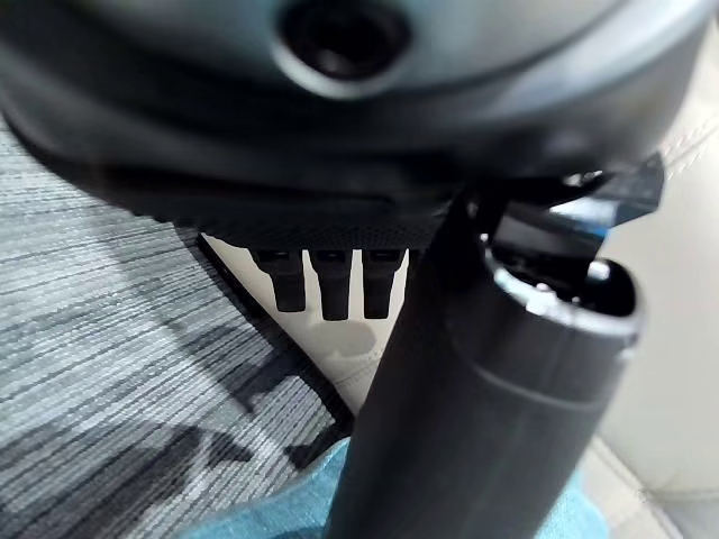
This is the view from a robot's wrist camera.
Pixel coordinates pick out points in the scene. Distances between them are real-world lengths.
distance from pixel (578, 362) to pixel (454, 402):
2 centimetres
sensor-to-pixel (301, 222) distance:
7 centimetres
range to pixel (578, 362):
6 centimetres
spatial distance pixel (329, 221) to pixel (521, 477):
6 centimetres
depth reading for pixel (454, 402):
6 centimetres
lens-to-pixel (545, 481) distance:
7 centimetres
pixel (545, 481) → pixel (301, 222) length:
7 centimetres
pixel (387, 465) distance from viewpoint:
7 centimetres
